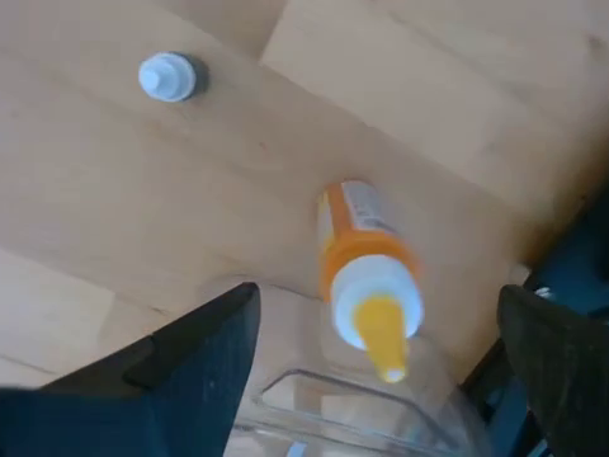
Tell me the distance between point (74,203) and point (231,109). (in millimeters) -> About 93 mm.
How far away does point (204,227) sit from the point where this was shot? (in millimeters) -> It's 218 mm away.
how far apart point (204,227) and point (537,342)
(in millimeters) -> Somewhere around 170 mm.
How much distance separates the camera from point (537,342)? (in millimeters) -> Maybe 83 mm.
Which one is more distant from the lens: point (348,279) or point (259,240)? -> It's point (259,240).
